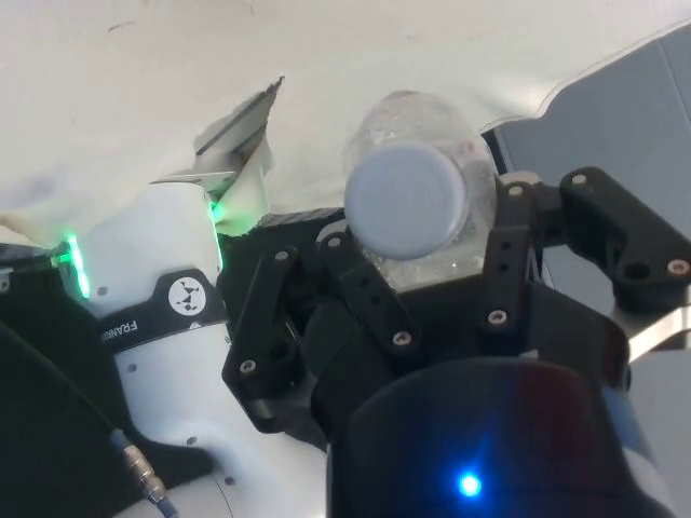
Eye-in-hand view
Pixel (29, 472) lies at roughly 80.3 cm from the camera.
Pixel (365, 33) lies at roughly 47.7 cm from the camera.
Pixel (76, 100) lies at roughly 44.5 cm from the camera.
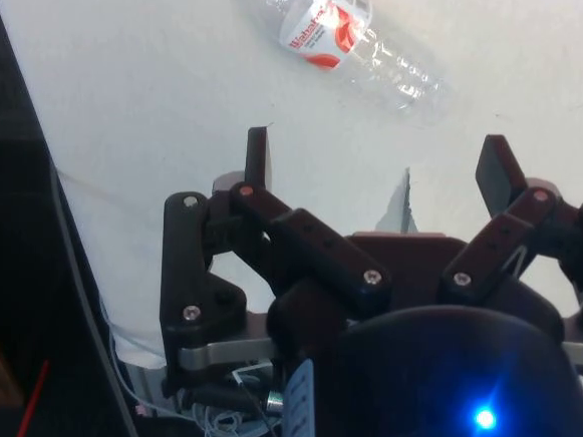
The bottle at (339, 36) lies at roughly 48.3 cm from the camera.
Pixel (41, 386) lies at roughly 110.1 cm from the camera.
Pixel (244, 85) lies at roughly 58.4 cm from the camera.
